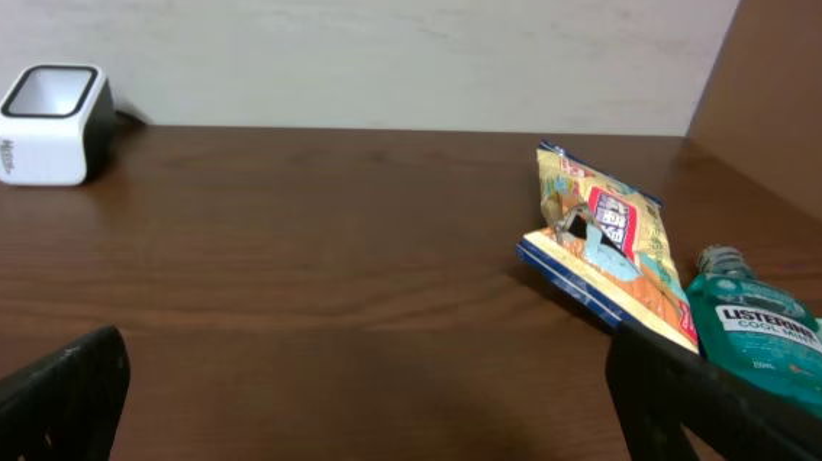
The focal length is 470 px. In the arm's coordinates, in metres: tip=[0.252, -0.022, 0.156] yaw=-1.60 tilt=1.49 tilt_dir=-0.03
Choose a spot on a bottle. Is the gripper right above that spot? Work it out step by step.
Bottle: pixel (760, 342)
Where the gripper would land: below the image
Gap right in the image ≈ 0.241 m
Gap up in the image ≈ 0.135 m
Image right, in the arm's axes = (cos(yaw), sin(yaw)) = (cos(-1.60), sin(-1.60)) = (-0.029, -1.000)
Image up, in the arm's axes = (-sin(yaw), cos(yaw)) = (1.000, -0.029)
Move = gap right · image right + gap up · image up = 0.241 · (-0.029, -1.000) + 0.135 · (1.000, -0.029) = (0.128, -0.245) m
New position = tip + move = (0.252, -0.022) + (0.128, -0.245) = (0.380, -0.267) m
Distance to move = √(0.128² + (-0.245)²) = 0.276 m
Lined up (within 0.02 m)? 0.276 ≥ 0.02, so no
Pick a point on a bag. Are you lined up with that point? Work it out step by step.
Bag: pixel (603, 247)
Where the gripper would land: below the image
Gap right in the image ≈ 0.165 m
Gap up in the image ≈ 0.193 m
Image right, in the arm's axes = (cos(yaw), sin(yaw)) = (cos(-1.60), sin(-1.60)) = (-0.029, -1.000)
Image up, in the arm's axes = (-sin(yaw), cos(yaw)) = (1.000, -0.029)
Move = gap right · image right + gap up · image up = 0.165 · (-0.029, -1.000) + 0.193 · (1.000, -0.029) = (0.188, -0.171) m
New position = tip + move = (0.252, -0.022) + (0.188, -0.171) = (0.440, -0.193) m
Distance to move = √(0.188² + (-0.171)²) = 0.254 m
Lined up (within 0.02 m)? 0.254 ≥ 0.02, so no
